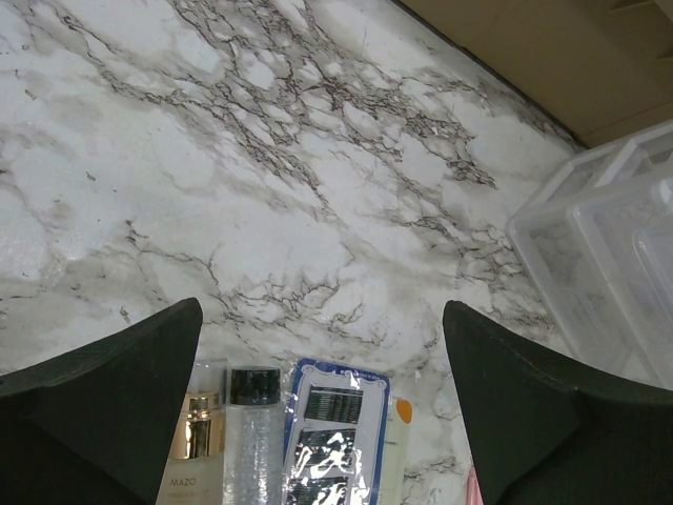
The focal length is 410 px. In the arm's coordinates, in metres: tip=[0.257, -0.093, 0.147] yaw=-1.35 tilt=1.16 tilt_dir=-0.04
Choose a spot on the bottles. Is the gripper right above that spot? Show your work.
Bottles: at (252, 442)
Going straight down, the gripper lands at: (223, 327)
Gap right in the picture ≈ 0.014 m
Gap up in the picture ≈ -0.066 m
Picture right, in the arm's axes = (cos(yaw), sin(yaw)) = (cos(-1.35), sin(-1.35)) = (0.219, -0.976)
Picture up, in the arm's axes = (-sin(yaw), cos(yaw)) = (0.976, 0.219)
Move = gap right × picture right + gap up × picture up = 0.014 × (0.219, -0.976) + (-0.066) × (0.976, 0.219) = (-0.061, -0.028) m
New position = tip + move = (0.257, -0.093) + (-0.061, -0.028) = (0.196, -0.121) m
Distance to move = √((-0.061)² + (-0.028)²) = 0.067 m
Lined up (within 0.02 m)? 0.067 ≥ 0.02, so no
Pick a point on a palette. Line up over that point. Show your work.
Palette: at (330, 442)
Going straight down, the gripper lands at: (223, 327)
Gap right in the picture ≈ 0.076 m
Gap up in the picture ≈ -0.077 m
Picture right, in the arm's axes = (cos(yaw), sin(yaw)) = (cos(-1.35), sin(-1.35)) = (0.219, -0.976)
Picture up, in the arm's axes = (-sin(yaw), cos(yaw)) = (0.976, 0.219)
Move = gap right × picture right + gap up × picture up = 0.076 × (0.219, -0.976) + (-0.077) × (0.976, 0.219) = (-0.059, -0.091) m
New position = tip + move = (0.257, -0.093) + (-0.059, -0.091) = (0.198, -0.184) m
Distance to move = √((-0.059)² + (-0.091)²) = 0.108 m
Lined up already (within 0.02 m)? 0.108 ≥ 0.02, so no
